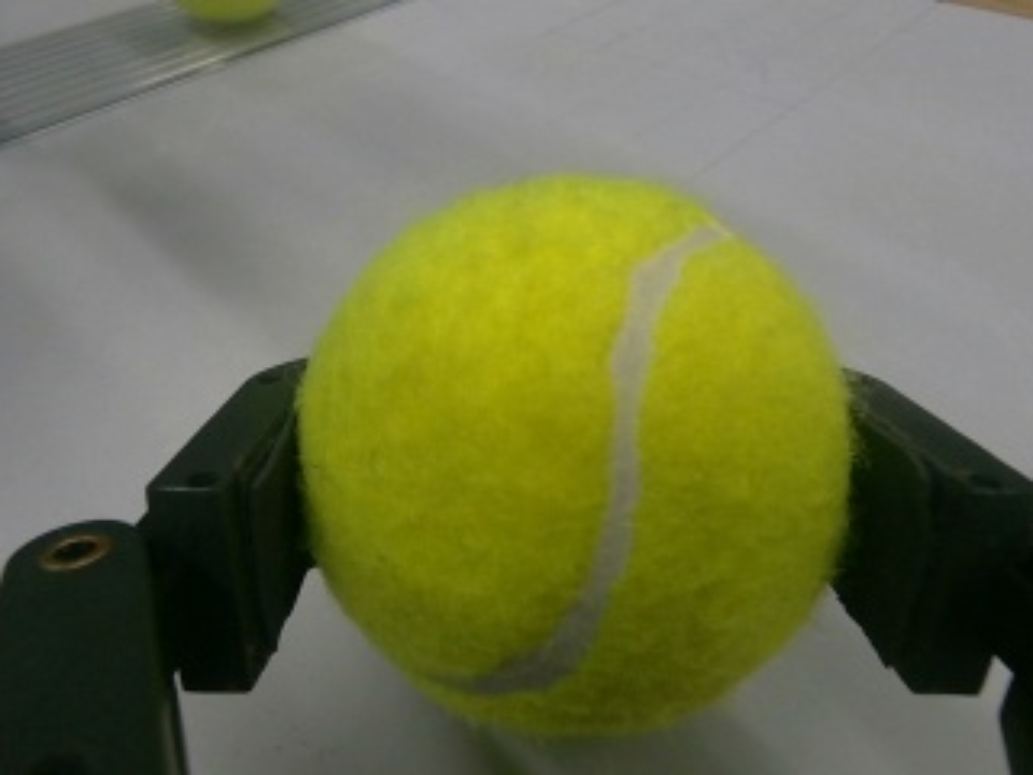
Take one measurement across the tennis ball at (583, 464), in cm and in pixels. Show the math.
True span ≈ 5.0 cm
Edge pixels: (379, 260), (770, 651)
Span in the image = sqrt((770 - 379)^2 + (651 - 260)^2) = 553 px
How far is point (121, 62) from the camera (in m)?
0.295
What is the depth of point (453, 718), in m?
0.118
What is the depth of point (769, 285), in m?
0.062
